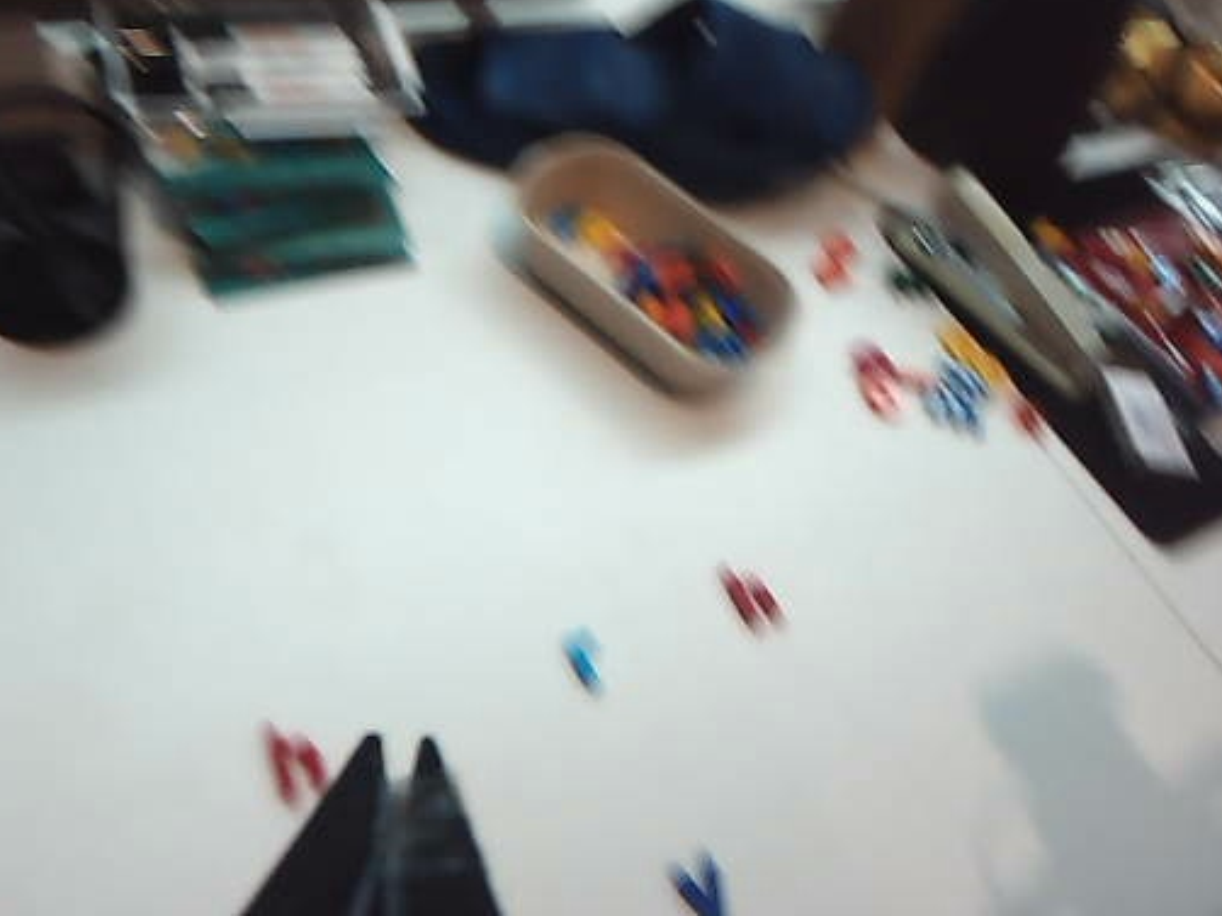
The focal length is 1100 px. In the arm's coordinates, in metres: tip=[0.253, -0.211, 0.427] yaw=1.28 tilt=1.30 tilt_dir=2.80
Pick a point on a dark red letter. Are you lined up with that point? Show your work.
Dark red letter: pixel (292, 761)
Where the gripper would land if lowered vertically: below the image
Gap right in the image ≈ -0.014 m
Gap up in the image ≈ 0.171 m
Image right, in the arm's axes = (cos(yaw), sin(yaw)) = (cos(1.28), sin(1.28)) = (0.287, 0.958)
Image up, in the arm's axes = (-sin(yaw), cos(yaw)) = (-0.958, 0.287)
Move = gap right × image right + gap up × image up = -0.014 × (0.287, 0.958) + 0.171 × (-0.958, 0.287) = (-0.168, 0.036) m
New position = tip + move = (0.253, -0.211) + (-0.168, 0.036) = (0.085, -0.175) m
Distance to move = √((-0.168)² + 0.036²) = 0.172 m
Lined up (within 0.02 m)? 0.172 ≥ 0.02, so no
